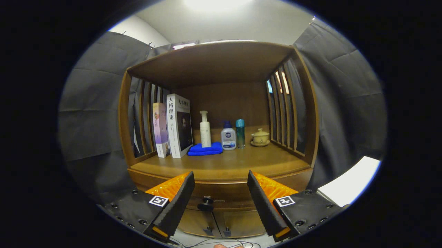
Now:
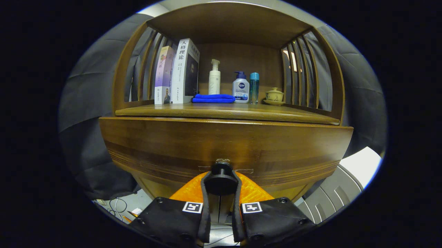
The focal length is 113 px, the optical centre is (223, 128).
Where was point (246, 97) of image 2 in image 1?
[234, 145]
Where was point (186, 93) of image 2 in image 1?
[182, 148]
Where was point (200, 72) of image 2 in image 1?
[192, 119]
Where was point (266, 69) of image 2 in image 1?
[252, 107]
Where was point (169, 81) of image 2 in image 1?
[166, 137]
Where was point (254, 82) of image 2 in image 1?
[240, 129]
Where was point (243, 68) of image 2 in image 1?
[230, 110]
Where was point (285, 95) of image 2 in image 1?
[272, 132]
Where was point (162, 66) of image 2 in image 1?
[157, 125]
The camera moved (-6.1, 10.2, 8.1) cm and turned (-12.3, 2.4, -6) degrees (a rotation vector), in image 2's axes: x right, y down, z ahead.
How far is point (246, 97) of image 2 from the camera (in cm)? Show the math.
Match in image 1: (234, 145)
Lens distortion: too large to triangulate
Estimated depth ≈ 37.8 cm
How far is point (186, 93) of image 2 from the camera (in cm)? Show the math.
Match in image 1: (182, 148)
Lens distortion: too large to triangulate
Estimated depth ≈ 31.4 cm
